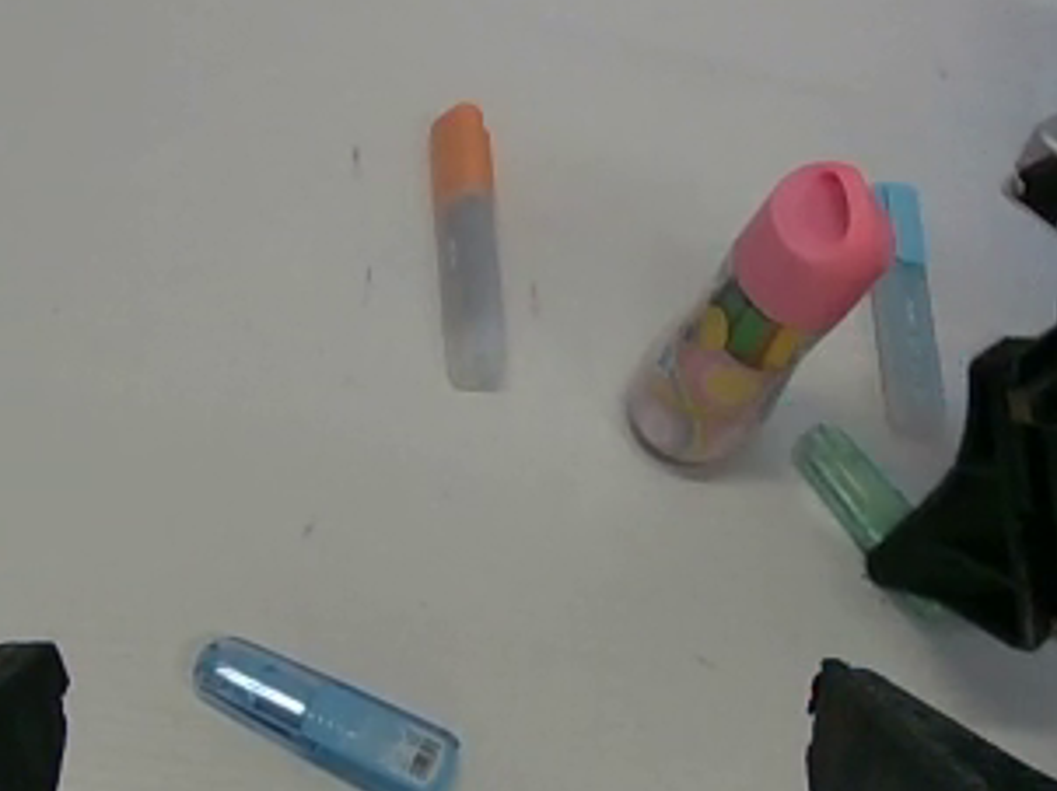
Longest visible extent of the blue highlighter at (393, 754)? around 8.6 cm
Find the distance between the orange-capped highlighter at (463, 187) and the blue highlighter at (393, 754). around 22.0 cm
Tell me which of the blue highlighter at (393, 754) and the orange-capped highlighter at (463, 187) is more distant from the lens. the orange-capped highlighter
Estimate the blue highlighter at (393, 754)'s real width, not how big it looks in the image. around 2.5 cm
